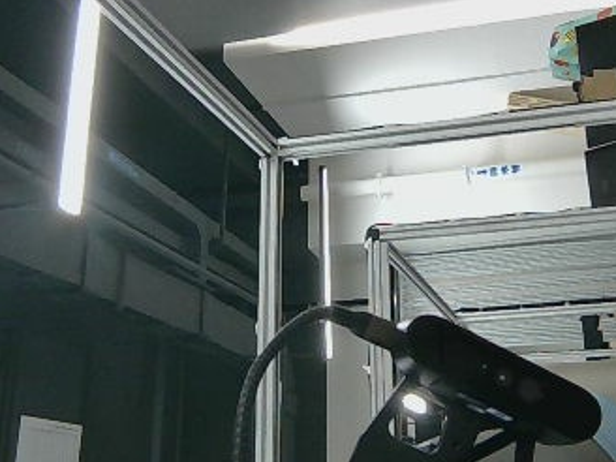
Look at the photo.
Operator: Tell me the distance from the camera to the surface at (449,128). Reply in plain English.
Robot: Depth: 1.46 m.
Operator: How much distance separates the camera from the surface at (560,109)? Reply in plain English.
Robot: That's 1.39 m.
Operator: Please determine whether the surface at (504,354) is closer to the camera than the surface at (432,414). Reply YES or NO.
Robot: YES
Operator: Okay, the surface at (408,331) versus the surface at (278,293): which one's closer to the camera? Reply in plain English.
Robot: It's the surface at (408,331).
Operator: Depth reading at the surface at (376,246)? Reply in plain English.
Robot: Its depth is about 2.17 m.
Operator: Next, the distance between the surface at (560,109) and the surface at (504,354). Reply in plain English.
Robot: Around 1.11 m.
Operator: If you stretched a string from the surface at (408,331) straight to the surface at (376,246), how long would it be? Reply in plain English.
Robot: Roughly 1.81 m.
